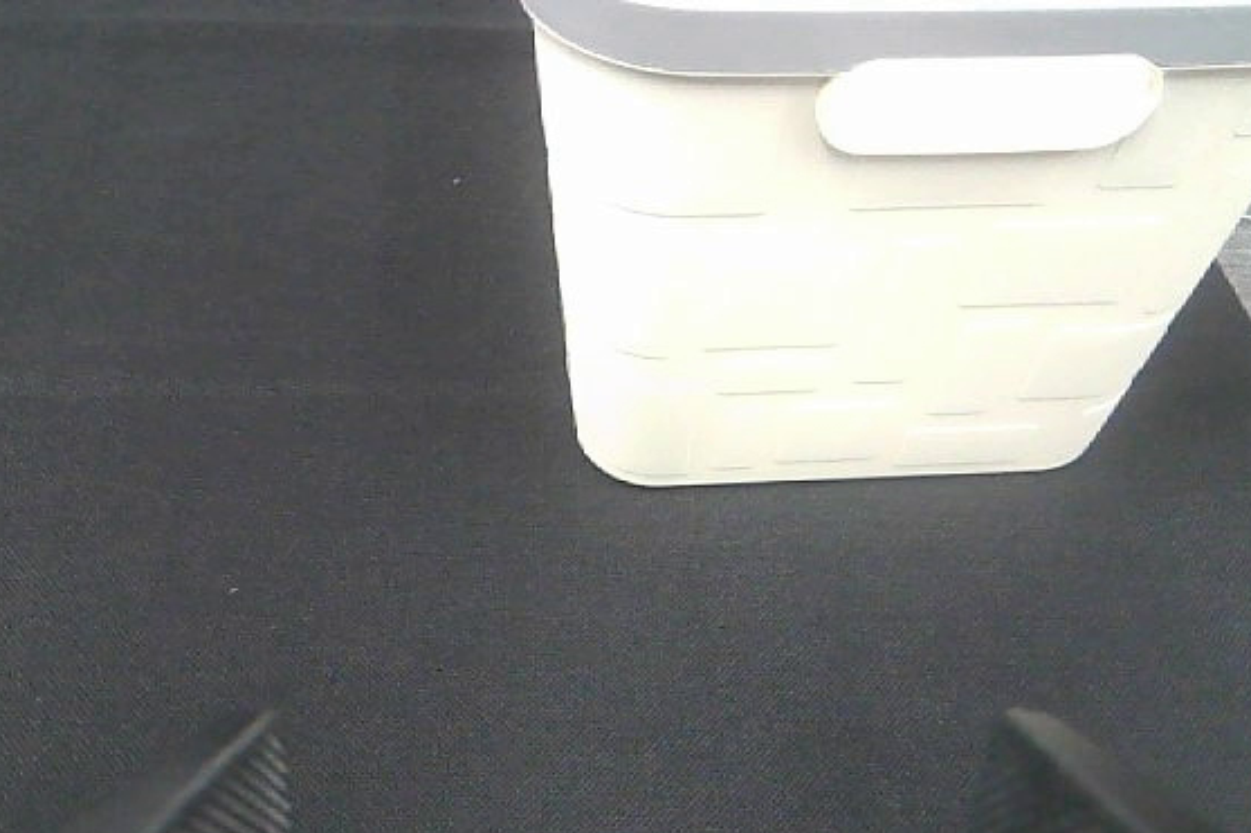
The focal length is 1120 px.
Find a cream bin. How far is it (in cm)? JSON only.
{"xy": [881, 250], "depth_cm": 33.1}
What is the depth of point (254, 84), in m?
0.594
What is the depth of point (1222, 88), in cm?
29.4
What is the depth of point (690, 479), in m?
0.426
